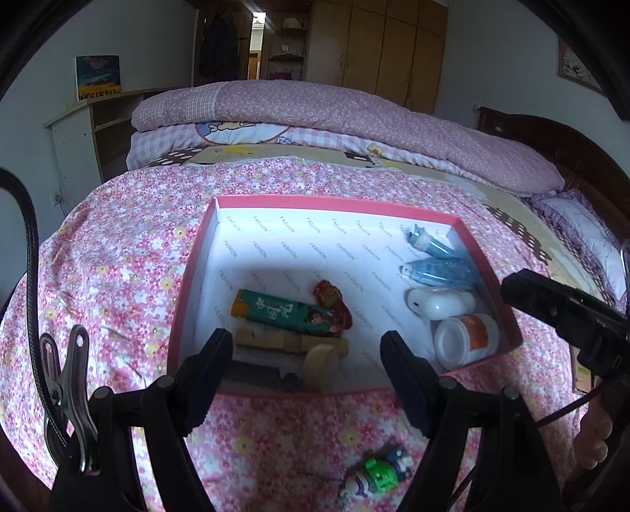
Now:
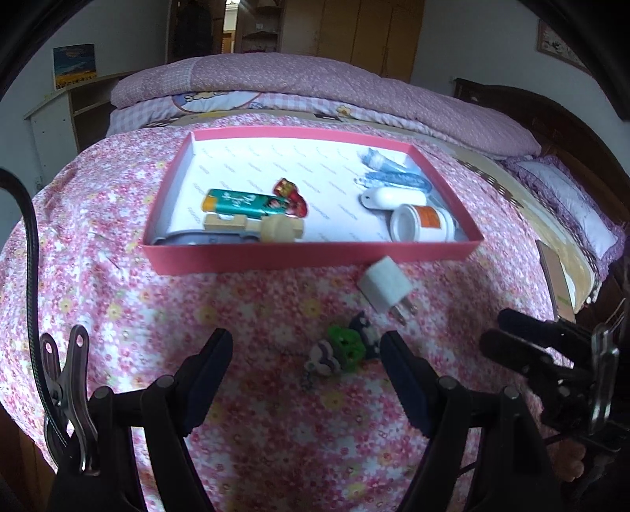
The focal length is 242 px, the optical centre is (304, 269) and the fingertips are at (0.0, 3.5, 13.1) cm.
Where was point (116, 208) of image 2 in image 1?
[130, 291]
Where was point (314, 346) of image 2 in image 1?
[350, 477]
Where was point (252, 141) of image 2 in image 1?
[286, 212]
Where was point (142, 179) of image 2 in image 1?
[159, 250]
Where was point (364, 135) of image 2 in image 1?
[409, 206]
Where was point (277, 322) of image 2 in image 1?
[315, 453]
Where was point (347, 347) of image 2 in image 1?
[382, 482]
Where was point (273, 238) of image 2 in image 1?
[318, 380]
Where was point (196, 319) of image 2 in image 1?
[232, 448]
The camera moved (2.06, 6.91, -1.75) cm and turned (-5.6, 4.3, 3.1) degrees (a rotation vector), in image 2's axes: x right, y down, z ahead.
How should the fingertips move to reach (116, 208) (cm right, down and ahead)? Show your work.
Same point in image 1: (130, 291)
Lens distortion: too large to triangulate
Estimated depth ≈ 17.3 cm
Right of the camera ≈ -17.9 cm
Down from the camera ≈ -5.8 cm
Offset = (right, down, depth) - fingertips = (-17.9, -5.8, 17.3) - (0.0, 3.5, 13.1) = (-17.9, -9.3, 4.2) cm
Between the fingers? no
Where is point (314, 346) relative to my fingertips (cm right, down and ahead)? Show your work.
Same point in image 1: (350, 477)
Lens distortion: too large to triangulate
Estimated depth ≈ 13.0 cm
Right of the camera ≈ 0.5 cm
Down from the camera ≈ 4.3 cm
Offset = (right, down, depth) - fingertips = (0.5, 4.3, 13.0) - (0.0, 3.5, 13.1) = (0.5, 0.8, -0.1) cm
Between the fingers? yes
